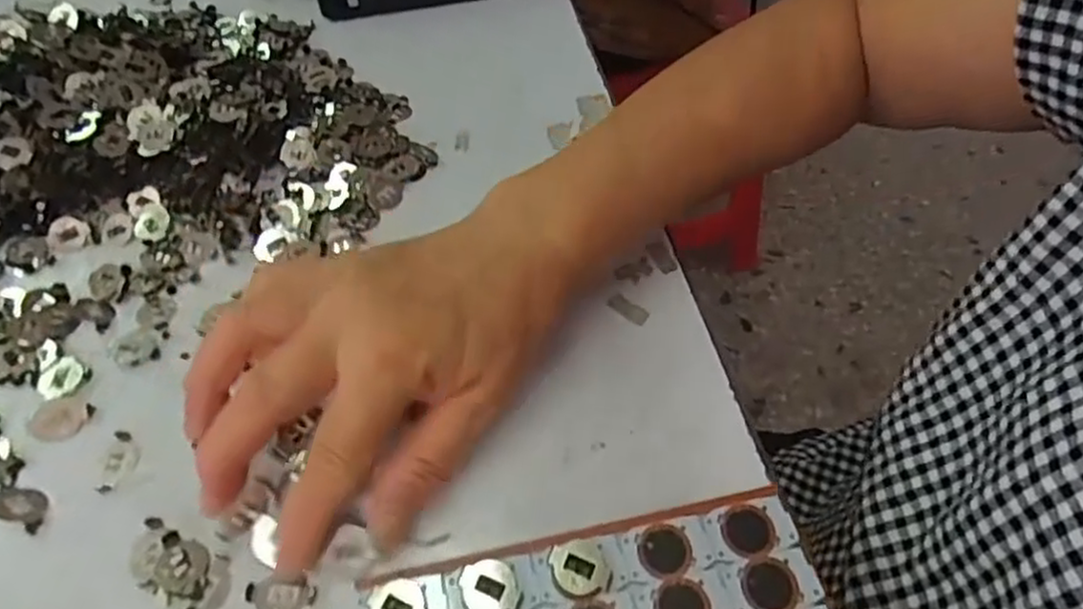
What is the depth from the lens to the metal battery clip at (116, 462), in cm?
27.2
